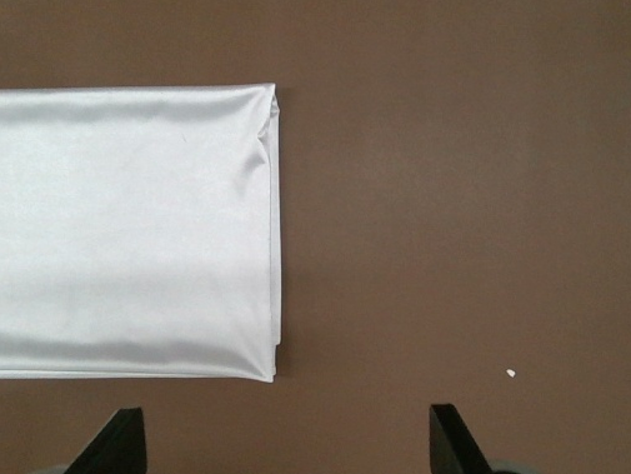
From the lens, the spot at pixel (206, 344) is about 57.8 cm away.
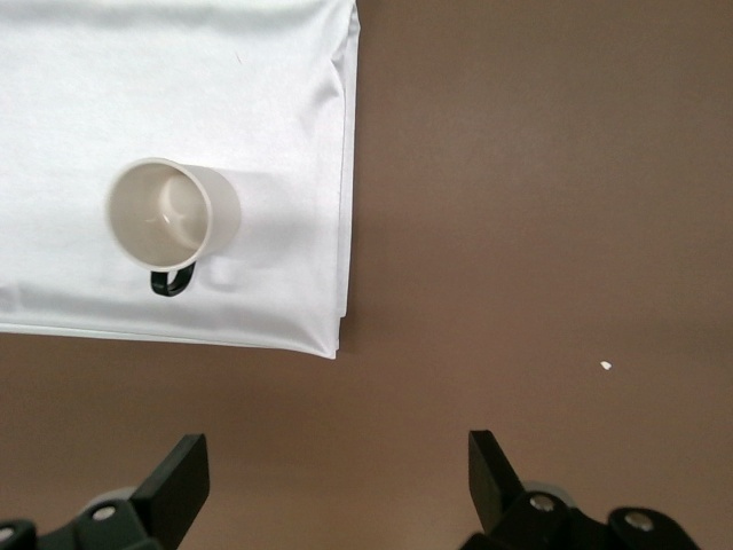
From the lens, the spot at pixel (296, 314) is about 45.7 cm away.
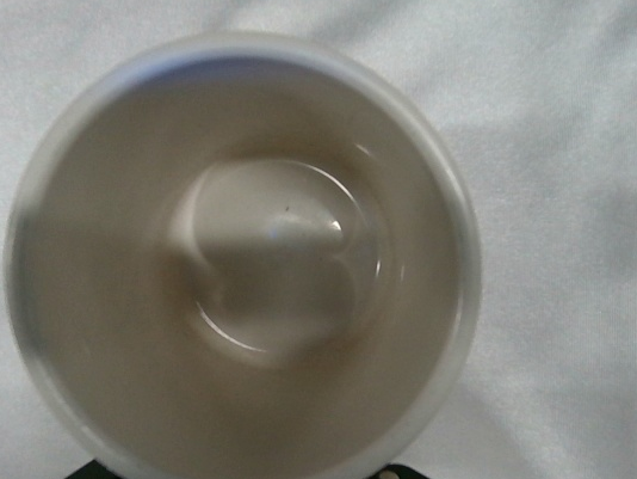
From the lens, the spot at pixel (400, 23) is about 16.4 cm away.
